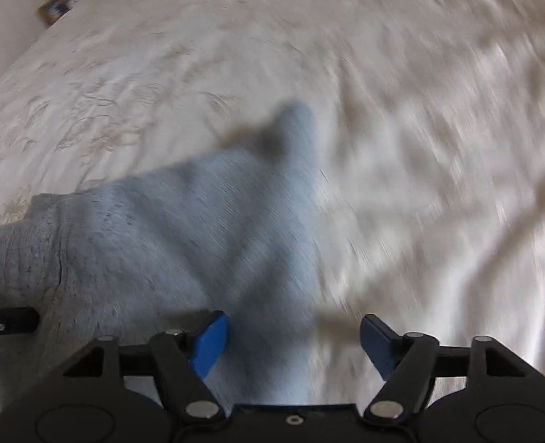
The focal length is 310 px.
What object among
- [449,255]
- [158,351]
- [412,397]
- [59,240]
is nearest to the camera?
[412,397]

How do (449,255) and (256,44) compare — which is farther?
(256,44)

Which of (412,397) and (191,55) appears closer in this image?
(412,397)

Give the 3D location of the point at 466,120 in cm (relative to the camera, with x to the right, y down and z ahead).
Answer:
(17.9, -10.0, 24.6)

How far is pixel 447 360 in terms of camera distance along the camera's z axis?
0.260 ft

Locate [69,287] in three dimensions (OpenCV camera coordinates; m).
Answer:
(-0.165, 0.049, 0.213)

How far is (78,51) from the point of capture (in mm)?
522

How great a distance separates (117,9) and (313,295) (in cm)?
89.5

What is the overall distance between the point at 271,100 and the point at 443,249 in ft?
0.693

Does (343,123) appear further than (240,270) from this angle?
Yes

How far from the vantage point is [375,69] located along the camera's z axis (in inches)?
11.79

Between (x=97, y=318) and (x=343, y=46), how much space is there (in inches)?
14.60

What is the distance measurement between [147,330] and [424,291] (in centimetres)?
16.9

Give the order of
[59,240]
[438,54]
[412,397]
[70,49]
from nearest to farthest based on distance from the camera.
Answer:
[412,397]
[59,240]
[438,54]
[70,49]

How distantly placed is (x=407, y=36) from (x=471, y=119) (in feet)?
0.554

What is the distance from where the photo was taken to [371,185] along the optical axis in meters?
0.214

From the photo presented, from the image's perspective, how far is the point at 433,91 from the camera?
0.888 ft

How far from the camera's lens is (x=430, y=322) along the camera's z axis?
0.521ft

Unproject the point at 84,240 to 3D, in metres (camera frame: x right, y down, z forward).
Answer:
(-0.156, 0.012, 0.228)

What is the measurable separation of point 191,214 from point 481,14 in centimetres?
53.0

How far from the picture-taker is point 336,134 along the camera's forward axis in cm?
24.9

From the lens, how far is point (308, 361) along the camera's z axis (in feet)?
0.534

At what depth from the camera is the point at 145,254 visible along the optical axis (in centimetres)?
21.2
